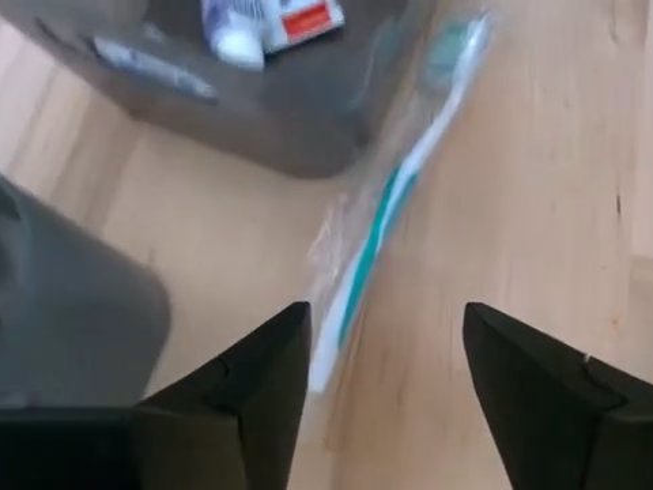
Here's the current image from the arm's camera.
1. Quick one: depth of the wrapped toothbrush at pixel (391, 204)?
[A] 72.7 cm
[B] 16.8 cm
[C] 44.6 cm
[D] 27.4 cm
B
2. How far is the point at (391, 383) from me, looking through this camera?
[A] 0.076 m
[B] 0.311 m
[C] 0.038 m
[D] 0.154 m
D
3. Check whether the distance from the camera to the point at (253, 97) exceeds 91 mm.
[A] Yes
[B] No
A
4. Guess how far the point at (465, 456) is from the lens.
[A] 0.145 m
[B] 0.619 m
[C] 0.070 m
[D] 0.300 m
A
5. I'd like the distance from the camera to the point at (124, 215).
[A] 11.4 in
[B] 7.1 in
B
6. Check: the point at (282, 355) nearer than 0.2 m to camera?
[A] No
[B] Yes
B
